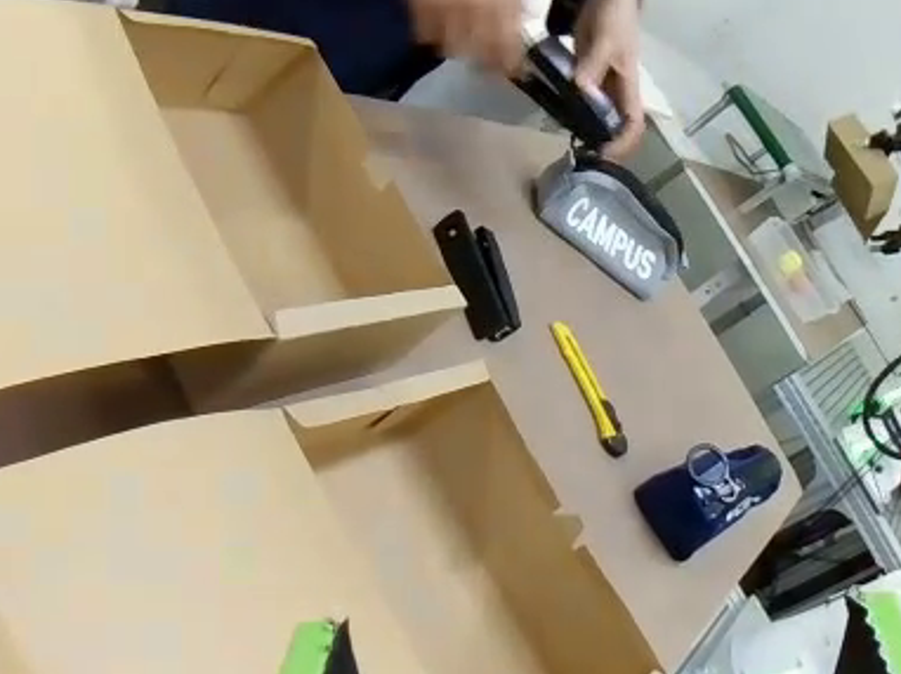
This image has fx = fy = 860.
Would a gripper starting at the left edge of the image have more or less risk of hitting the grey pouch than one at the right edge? Less.
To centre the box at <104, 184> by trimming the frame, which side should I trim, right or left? Right.
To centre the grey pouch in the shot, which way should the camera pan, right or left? Right.
